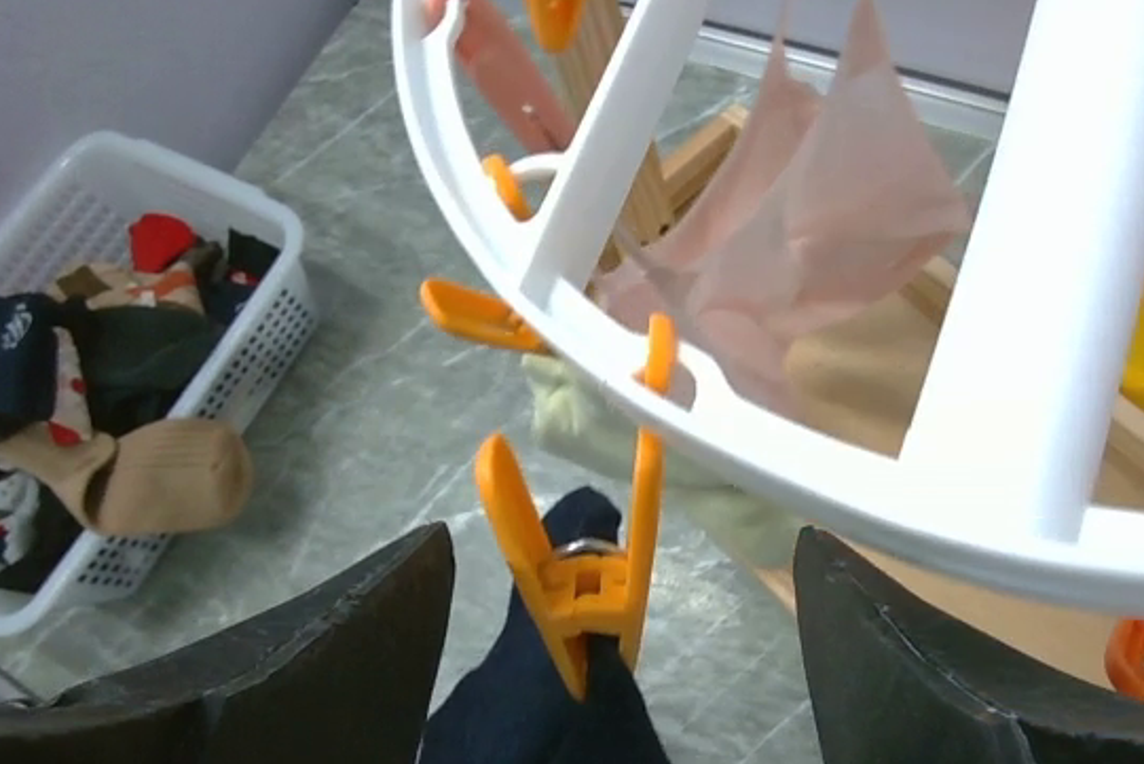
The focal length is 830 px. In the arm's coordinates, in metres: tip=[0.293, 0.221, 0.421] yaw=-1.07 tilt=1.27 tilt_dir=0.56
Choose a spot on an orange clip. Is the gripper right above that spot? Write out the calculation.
Orange clip: pixel (586, 608)
Going straight down, the gripper lands at: (774, 716)
Offset right in the picture ≈ -0.008 m
Offset up in the picture ≈ -0.010 m (measured in the arm's xy plane; from this camera angle, the point appears above the landing spot)
Picture right, in the arm's axes = (cos(yaw), sin(yaw)) = (cos(-1.07), sin(-1.07)) = (0.480, -0.877)
Picture up, in the arm's axes = (-sin(yaw), cos(yaw)) = (0.877, 0.480)
Move = offset right * picture right + offset up * picture up = -0.008 * (0.480, -0.877) + (-0.010) * (0.877, 0.480) = (-0.013, 0.002) m
New position = tip + move = (0.293, 0.221) + (-0.013, 0.002) = (0.280, 0.223) m
Distance to move = sqrt((-0.013)^2 + 0.002^2) = 0.013 m
Lined up (within 0.02 m)? 0.013 < 0.02, so yes
